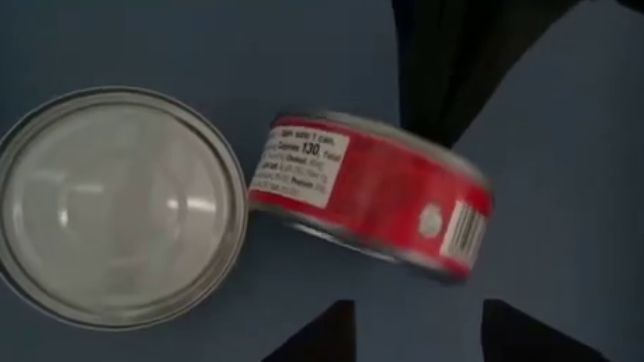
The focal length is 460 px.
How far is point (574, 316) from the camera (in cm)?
23.2
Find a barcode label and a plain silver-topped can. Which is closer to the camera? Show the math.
Barcode label: pixel (463, 236), depth ≈ 12.1 cm
Plain silver-topped can: pixel (114, 194), depth ≈ 15.8 cm
Compare the depths: 12.1 < 15.8
Answer: barcode label
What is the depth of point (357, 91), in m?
0.214
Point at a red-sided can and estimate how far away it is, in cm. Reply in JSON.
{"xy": [376, 190], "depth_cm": 11.4}
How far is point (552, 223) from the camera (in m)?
0.233
